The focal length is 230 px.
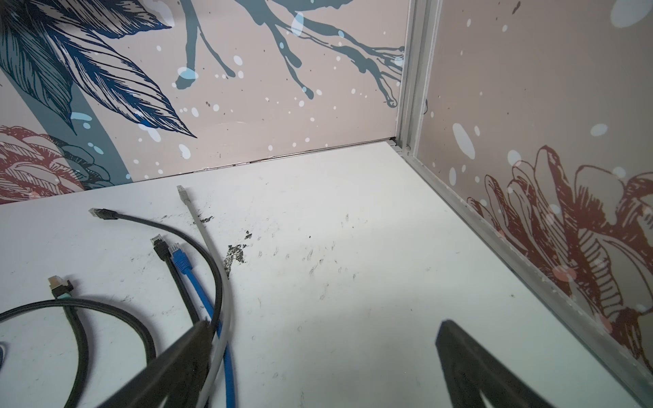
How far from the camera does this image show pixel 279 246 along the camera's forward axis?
27.5 centimetres

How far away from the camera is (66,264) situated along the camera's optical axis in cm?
27.6

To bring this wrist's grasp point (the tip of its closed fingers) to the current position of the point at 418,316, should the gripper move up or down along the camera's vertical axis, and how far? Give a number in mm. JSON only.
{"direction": "down", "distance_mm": 46}

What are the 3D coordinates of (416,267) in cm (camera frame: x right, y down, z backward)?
(9.6, 6.6, -24.2)

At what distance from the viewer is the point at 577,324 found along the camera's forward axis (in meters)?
0.231

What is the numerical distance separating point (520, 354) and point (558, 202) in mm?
162

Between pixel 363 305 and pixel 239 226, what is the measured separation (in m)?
0.187

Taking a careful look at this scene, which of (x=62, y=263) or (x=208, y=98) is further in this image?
(x=208, y=98)

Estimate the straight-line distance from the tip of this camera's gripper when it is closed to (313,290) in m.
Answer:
0.139

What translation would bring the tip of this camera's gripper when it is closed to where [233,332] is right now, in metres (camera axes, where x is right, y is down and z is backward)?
(-0.080, 0.059, -0.109)

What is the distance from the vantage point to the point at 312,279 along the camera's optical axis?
238 mm

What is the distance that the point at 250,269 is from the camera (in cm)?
25.4

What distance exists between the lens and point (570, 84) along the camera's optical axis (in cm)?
21.7

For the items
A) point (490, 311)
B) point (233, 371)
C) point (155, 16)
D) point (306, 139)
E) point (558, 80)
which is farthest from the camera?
point (306, 139)

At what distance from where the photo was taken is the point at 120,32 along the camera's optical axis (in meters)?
0.346

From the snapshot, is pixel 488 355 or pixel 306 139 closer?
pixel 488 355

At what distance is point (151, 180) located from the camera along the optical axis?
0.417m

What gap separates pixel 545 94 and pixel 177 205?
48.6 cm

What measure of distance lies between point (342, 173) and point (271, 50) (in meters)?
0.234

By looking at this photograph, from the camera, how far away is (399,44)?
42.0 centimetres

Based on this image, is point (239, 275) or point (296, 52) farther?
point (296, 52)

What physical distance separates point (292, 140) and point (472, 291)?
0.391 metres

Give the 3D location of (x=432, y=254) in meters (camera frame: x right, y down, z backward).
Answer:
(0.118, 0.056, -0.252)

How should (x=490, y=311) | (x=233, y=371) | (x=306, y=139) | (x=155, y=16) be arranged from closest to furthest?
(x=233, y=371) < (x=490, y=311) < (x=155, y=16) < (x=306, y=139)

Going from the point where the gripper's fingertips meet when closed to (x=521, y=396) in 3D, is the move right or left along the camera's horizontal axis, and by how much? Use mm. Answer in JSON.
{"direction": "right", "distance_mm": 52}

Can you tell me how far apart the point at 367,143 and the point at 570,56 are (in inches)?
13.04

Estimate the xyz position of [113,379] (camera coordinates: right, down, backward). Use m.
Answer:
(-0.169, 0.133, -0.182)
